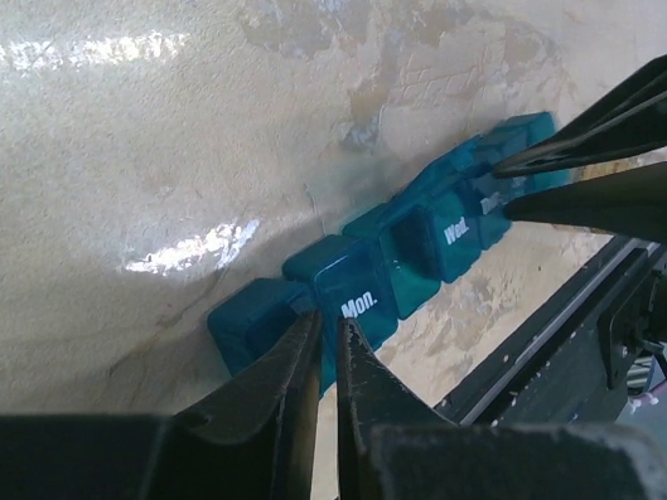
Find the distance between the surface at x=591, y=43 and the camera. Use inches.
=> 13.1
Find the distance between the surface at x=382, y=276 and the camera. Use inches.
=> 6.9
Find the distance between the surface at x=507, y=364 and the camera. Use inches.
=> 12.2
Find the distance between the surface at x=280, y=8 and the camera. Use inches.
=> 6.4
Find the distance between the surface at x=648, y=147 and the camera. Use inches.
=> 6.0
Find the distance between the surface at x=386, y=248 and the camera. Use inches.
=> 7.0
